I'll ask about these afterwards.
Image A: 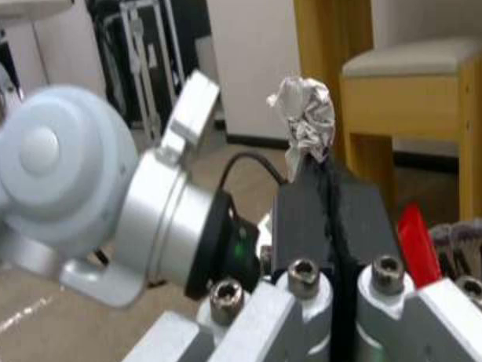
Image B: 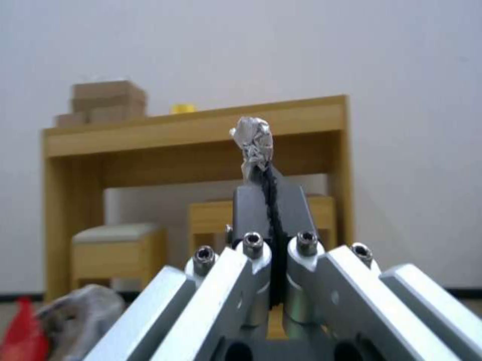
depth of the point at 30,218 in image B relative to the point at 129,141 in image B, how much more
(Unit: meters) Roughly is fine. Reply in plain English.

The depth gap between the point at 129,141 in image B and the farther point at 30,218 in image B is 0.5 m.

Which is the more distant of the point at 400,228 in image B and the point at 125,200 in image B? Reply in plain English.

Of the pair the point at 400,228 in image B and the point at 125,200 in image B, the one farther out is the point at 125,200 in image B.

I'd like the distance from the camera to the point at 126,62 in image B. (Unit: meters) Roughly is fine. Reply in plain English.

The camera depth at the point at 126,62 in image B is 1.6 m.

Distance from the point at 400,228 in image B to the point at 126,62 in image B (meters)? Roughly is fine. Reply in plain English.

In the real scene, the point at 126,62 in image B and the point at 400,228 in image B are separated by 1.8 m, point to point.

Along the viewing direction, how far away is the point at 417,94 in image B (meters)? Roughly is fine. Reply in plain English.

The point at 417,94 in image B sits 1.3 m from the camera.

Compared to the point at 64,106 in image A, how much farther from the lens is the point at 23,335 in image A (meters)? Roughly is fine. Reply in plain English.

The distance from the camera to the point at 23,335 in image A exceeds that to the point at 64,106 in image A by 1.1 m.

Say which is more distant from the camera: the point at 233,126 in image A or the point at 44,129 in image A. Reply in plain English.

Ranking the point at 233,126 in image A and the point at 44,129 in image A by depth, the farther comes out as the point at 233,126 in image A.

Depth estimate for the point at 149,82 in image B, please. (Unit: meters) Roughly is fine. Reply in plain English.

The depth of the point at 149,82 in image B is 1.6 m.

